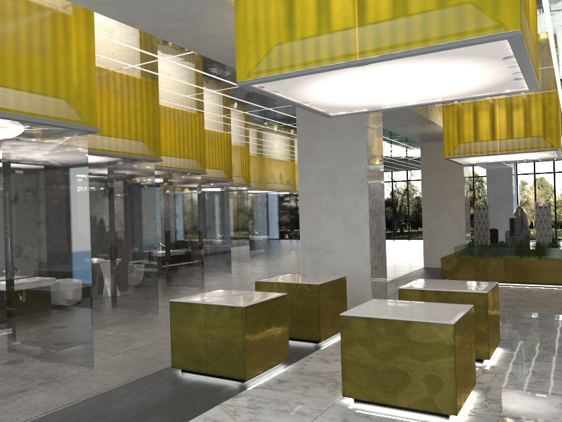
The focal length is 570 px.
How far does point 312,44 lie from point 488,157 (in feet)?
50.6

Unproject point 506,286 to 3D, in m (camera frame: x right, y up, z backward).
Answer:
(6.77, -2.37, -20.28)

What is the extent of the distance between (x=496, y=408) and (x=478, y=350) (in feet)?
7.21

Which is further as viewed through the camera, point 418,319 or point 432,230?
point 432,230

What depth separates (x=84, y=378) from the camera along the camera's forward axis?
324 inches

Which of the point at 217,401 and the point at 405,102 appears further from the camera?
the point at 405,102

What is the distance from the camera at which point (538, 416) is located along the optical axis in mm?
7620

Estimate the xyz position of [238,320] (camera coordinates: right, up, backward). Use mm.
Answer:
(-612, -1562, -8261)

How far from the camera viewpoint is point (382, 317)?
749 centimetres

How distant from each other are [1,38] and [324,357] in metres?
7.21

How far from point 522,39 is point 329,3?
2.00 meters

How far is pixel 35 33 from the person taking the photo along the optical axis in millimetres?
7719

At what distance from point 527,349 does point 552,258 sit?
1007 centimetres

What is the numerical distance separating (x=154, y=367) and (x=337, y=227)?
20.8 ft

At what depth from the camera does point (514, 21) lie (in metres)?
6.38

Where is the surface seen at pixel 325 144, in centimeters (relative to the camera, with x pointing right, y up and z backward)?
(99, 156, -1415)

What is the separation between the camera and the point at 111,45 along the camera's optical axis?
11002 mm

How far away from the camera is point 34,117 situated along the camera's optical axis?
7.64 meters

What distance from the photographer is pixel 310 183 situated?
1430 centimetres

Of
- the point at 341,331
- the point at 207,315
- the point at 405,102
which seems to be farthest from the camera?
the point at 405,102

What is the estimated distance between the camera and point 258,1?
293 inches

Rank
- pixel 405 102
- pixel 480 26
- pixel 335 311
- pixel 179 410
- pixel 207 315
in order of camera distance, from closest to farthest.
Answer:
pixel 480 26, pixel 179 410, pixel 207 315, pixel 405 102, pixel 335 311

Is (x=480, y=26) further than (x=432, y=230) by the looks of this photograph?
No
